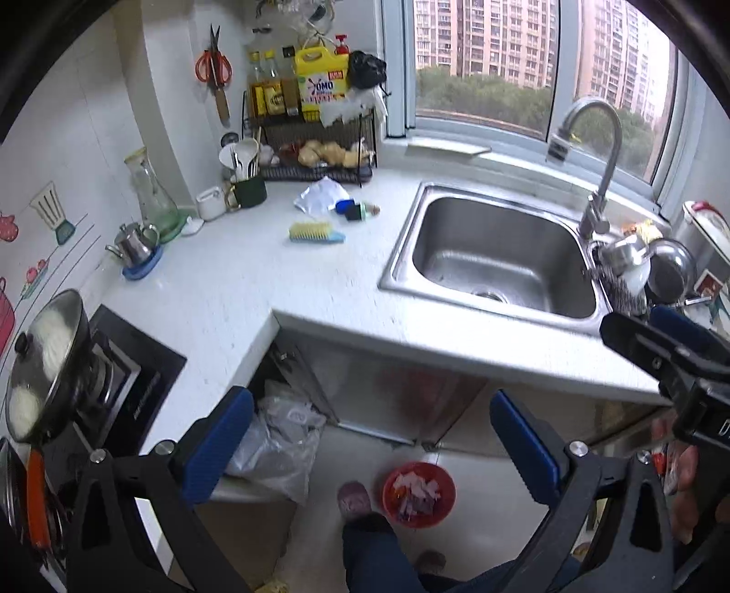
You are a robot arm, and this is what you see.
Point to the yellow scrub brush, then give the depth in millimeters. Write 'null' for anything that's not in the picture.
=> (315, 233), 527 mm
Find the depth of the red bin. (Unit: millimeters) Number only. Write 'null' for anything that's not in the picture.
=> 758
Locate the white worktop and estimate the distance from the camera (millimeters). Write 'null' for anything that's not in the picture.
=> (256, 292), 464 mm
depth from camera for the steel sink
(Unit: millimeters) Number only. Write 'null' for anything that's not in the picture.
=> 744
